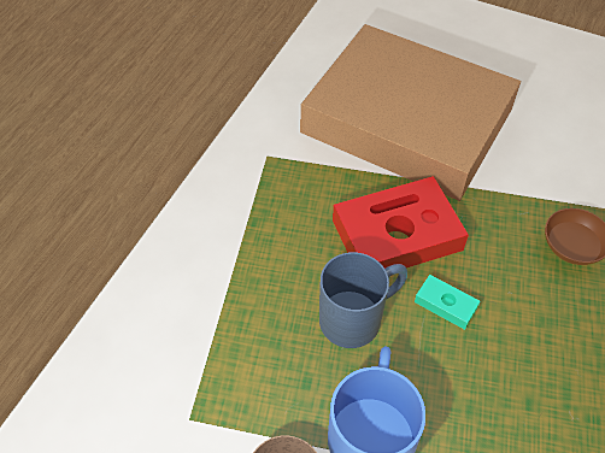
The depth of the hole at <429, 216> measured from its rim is 6 millimeters.
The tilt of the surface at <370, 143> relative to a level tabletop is 90 deg.
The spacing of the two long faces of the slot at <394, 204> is 13 millimeters.
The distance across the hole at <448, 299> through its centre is 16 millimeters.
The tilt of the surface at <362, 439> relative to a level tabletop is 0 deg.
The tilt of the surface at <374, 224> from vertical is 90 deg.
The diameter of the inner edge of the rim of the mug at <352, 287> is 67 millimeters.
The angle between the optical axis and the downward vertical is 35 deg.
